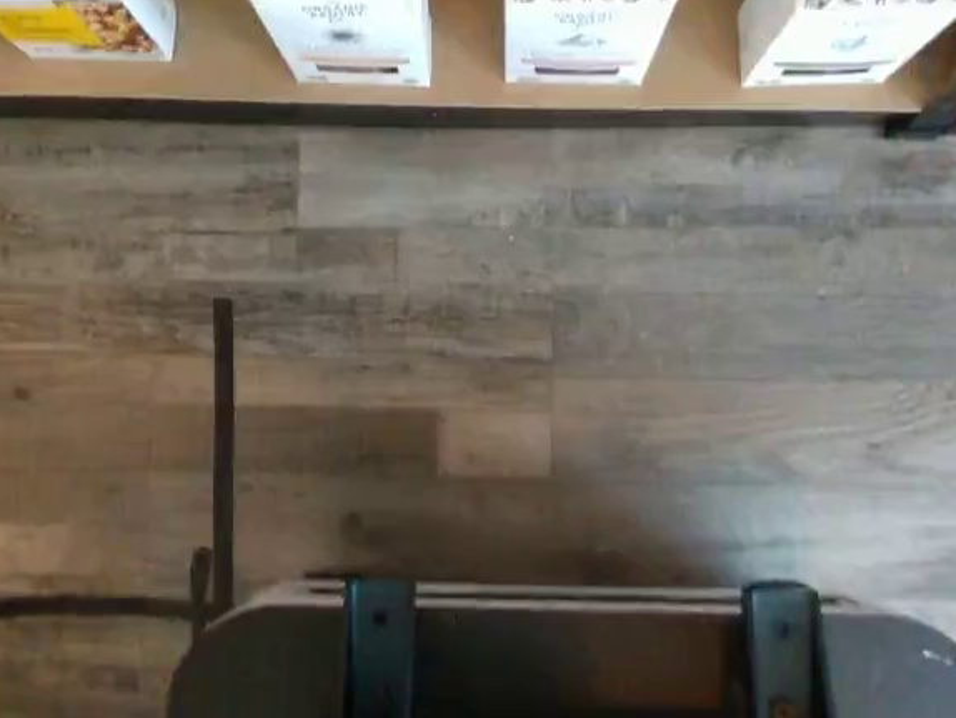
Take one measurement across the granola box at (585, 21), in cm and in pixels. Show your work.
Actual size ≈ 11.7 cm
Edge pixels: (505, 21), (667, 21)
Apparent size = 667 - 505 = 162 px
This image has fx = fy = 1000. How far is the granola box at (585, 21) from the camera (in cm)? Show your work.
Distance = focal length · actual size / apparent size = 1000 · 11.7 / 162 = 72.2 cm
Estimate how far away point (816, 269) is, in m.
0.935
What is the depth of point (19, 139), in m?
0.990
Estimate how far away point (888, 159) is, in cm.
93.6
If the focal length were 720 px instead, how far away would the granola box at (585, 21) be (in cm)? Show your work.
Distance = focal length · actual size / apparent size = 720 · 11.7 / 162 = 52.0 cm
